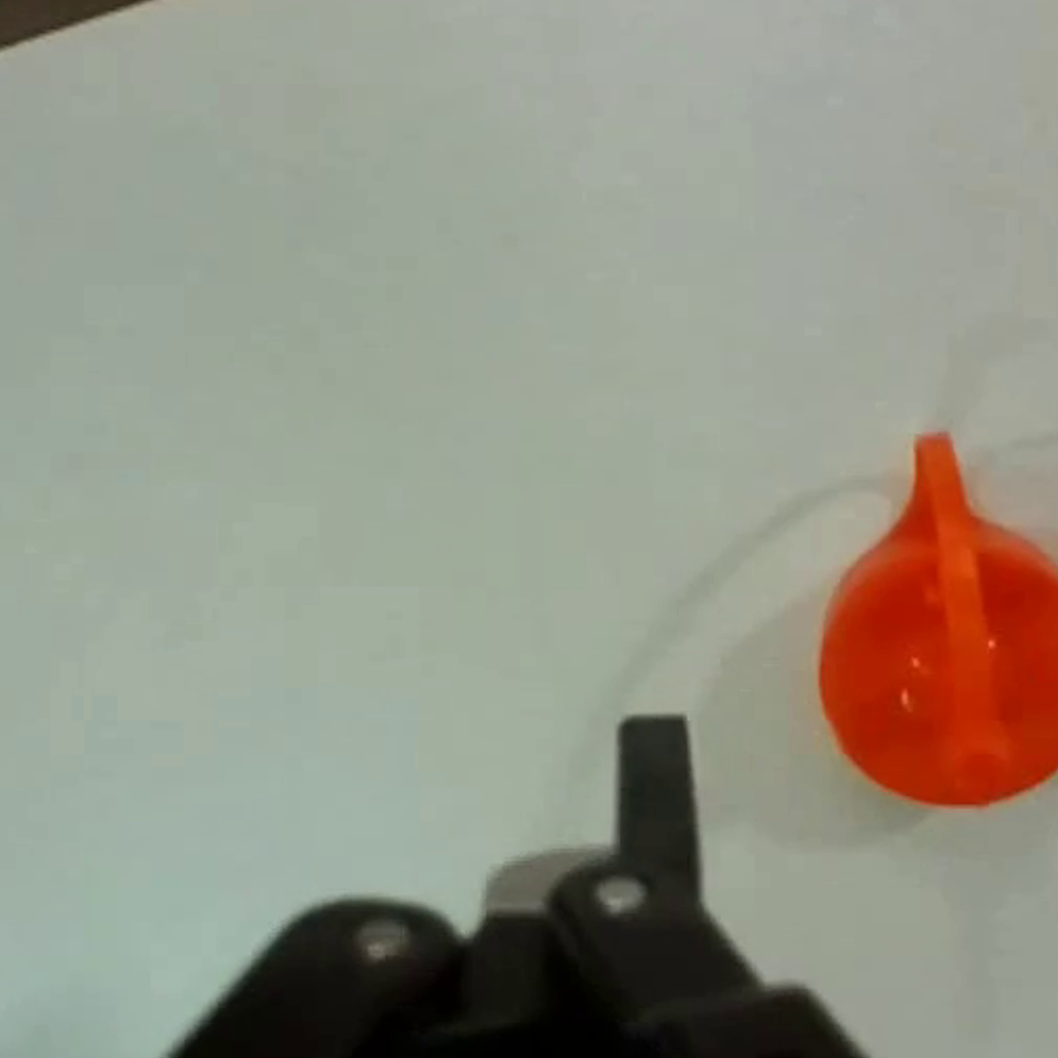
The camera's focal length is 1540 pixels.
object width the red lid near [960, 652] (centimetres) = 4.0
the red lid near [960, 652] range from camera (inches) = 8.2
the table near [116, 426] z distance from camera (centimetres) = 24.4
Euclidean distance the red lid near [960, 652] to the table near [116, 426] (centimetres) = 13.6
